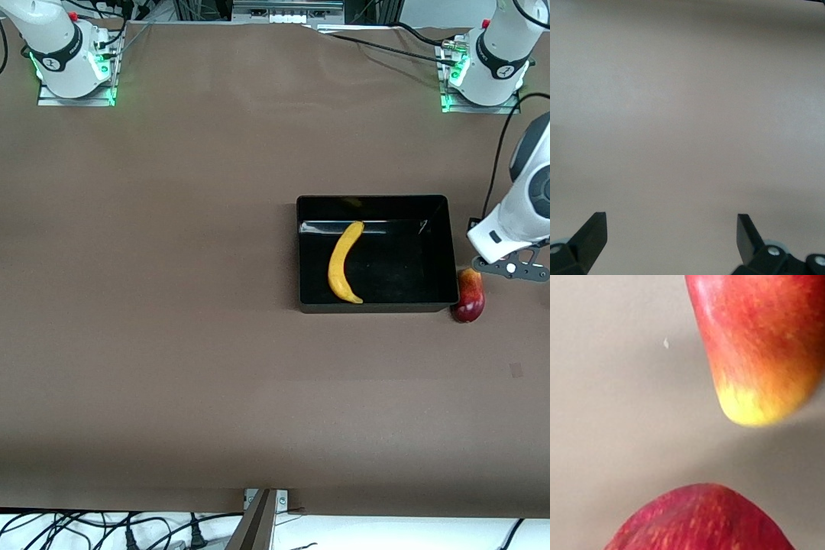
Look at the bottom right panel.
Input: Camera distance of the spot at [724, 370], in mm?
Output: 213 millimeters.
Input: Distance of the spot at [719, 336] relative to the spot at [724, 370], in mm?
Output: 17 millimeters.
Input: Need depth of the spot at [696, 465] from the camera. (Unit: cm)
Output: 28.2 centimeters.
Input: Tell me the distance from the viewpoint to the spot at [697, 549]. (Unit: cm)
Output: 12.9 centimeters.
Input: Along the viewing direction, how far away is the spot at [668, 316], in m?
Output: 0.255 meters.
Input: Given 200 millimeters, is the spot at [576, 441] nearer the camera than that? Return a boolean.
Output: False
